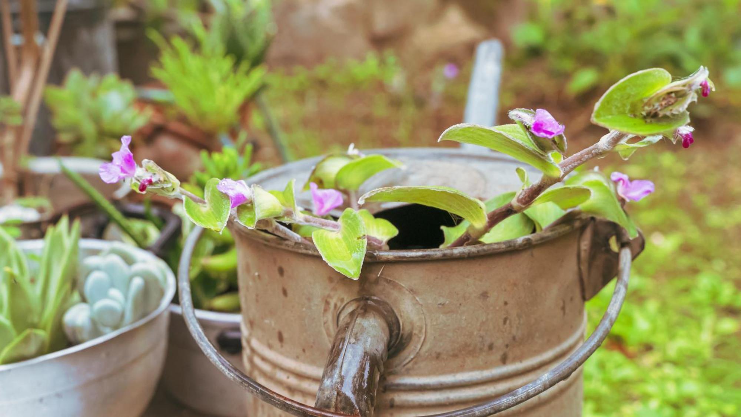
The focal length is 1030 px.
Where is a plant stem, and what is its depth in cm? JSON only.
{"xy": [542, 185], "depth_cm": 51.1}
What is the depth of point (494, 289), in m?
0.539
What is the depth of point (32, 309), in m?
0.675
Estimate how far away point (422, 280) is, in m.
0.529
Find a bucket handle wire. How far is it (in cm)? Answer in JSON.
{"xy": [463, 411], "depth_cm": 51.3}
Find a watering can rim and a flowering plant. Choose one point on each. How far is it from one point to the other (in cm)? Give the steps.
Watering can rim: at (419, 253), depth ≈ 51.9 cm
Flowering plant: at (483, 222), depth ≈ 53.3 cm
Difference across the image ≈ 3.7 cm
Depth difference = 53.3 - 51.9 = 1.4 cm
Straight-line distance = √(difference across the image² + depth difference²) = √(3.7² + 1.4²) = 4.0 cm
